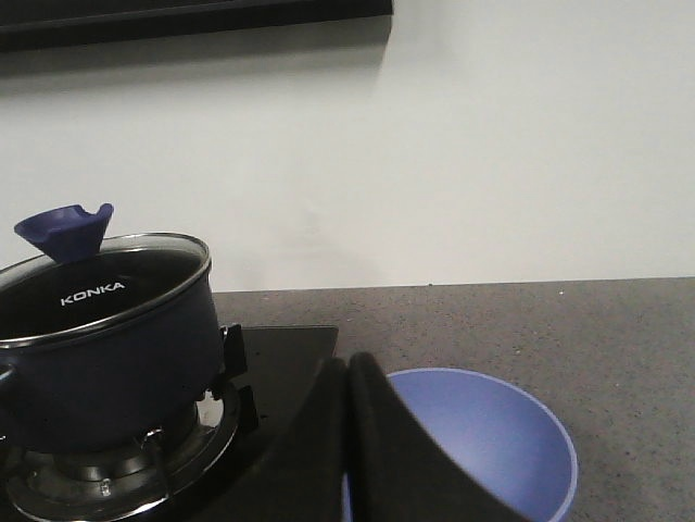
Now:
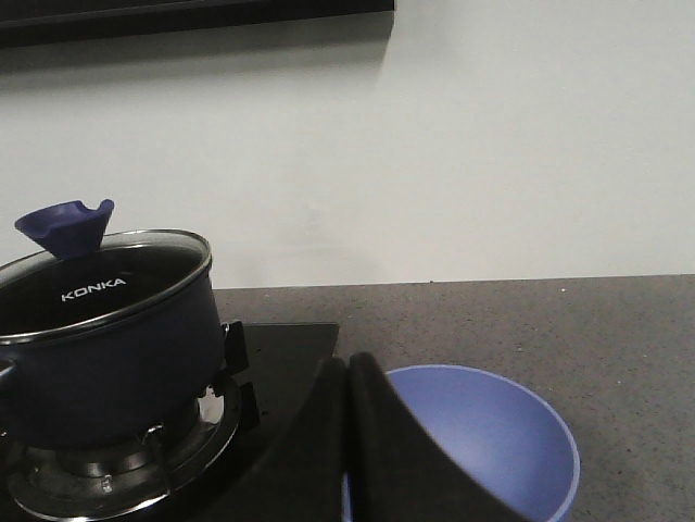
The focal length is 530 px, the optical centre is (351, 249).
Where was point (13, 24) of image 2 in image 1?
[12, 28]
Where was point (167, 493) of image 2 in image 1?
[166, 496]
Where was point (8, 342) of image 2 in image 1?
[7, 346]
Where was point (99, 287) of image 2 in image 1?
[98, 291]
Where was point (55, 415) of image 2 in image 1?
[55, 419]
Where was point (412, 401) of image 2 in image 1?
[410, 404]
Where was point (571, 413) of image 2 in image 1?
[570, 416]
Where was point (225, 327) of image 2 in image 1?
[224, 331]
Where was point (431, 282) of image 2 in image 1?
[430, 285]
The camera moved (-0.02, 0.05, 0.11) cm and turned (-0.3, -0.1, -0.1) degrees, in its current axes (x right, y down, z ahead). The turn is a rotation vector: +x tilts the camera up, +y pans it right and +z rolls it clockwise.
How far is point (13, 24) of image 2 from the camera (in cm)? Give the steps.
In image 1: (12, 28)
Lens distortion: small
Without the rotation = (12, 28) rotated by (0.3, 0.1, 0.1) degrees = (13, 24)
Shift in x = 13 - 13 = 0 px, too small to triangulate
Estimated depth ~ 51.6 cm
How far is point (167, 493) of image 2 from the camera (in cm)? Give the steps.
In image 1: (166, 496)
Lens distortion: small
Without the rotation = (166, 496) rotated by (0.3, 0.1, 0.1) degrees = (167, 492)
Shift in y = 492 - 493 = -1 px, too small to triangulate
Estimated depth ~ 36.7 cm
